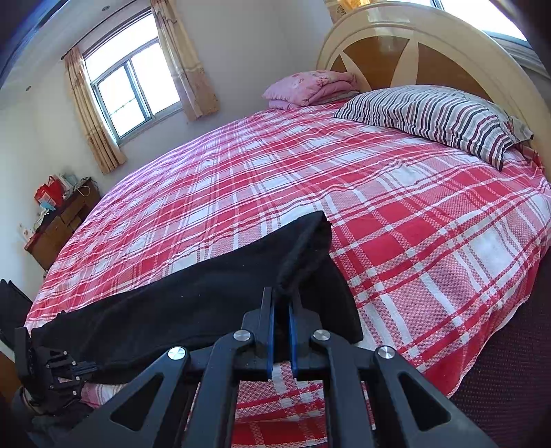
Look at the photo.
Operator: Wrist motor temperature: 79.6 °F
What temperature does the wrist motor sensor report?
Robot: The wrist motor sensor reports 79.6 °F.
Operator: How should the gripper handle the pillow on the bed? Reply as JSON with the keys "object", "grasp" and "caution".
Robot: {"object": "pillow", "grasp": "pinch a corner or edge firmly and lift slowly", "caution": "it is soft and can sag or slip, so keep a secure hold on the fabric"}
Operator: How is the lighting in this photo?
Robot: The room is lit by bright daylight, and the window panes look washed out to white.
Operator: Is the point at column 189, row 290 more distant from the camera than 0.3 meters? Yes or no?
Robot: no
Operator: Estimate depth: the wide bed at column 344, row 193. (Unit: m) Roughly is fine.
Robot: 0.26 meters
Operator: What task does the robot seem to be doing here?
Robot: It seems to be handling a dark piece of clothing laid out on the bed, perhaps to fold it.
